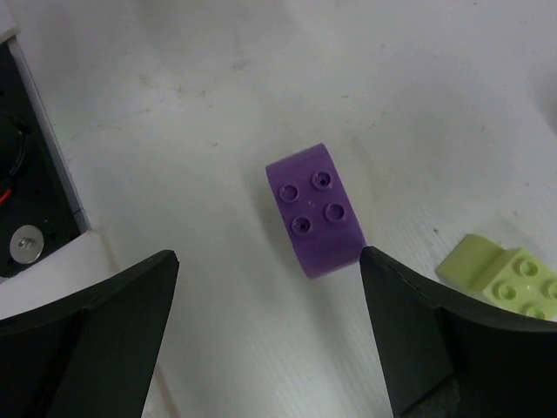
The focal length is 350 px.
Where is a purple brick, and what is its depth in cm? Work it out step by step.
Position in the image: (322, 225)
Opposite edges: (293, 155), (338, 267)
Size in pixels = √((338 − 293)² + (267 − 155)²) = 121 px
Real size ≈ 5.8 cm
Depth = focal length × real size / size in pixels = 350 × 5.8 / 121 = 16.8 cm
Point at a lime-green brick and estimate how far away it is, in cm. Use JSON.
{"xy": [509, 279], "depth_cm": 17.1}
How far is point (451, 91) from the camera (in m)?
0.229
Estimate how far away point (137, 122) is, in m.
0.270
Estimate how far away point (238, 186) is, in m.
0.246
